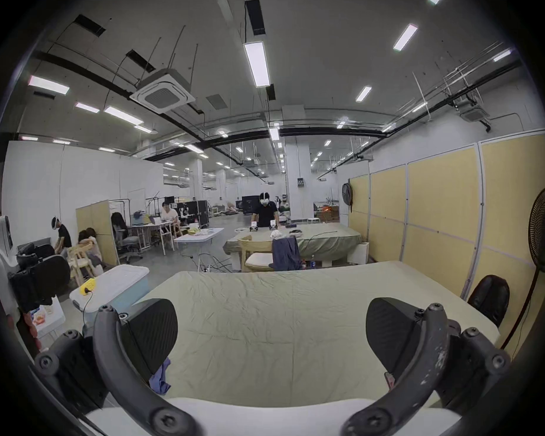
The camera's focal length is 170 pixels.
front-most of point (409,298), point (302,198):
Point (409,298).
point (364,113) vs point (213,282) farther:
Point (364,113).
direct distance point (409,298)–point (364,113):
8.95 meters.
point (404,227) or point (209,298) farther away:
Point (404,227).
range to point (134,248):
3.40 meters.
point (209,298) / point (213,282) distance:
0.23 meters.
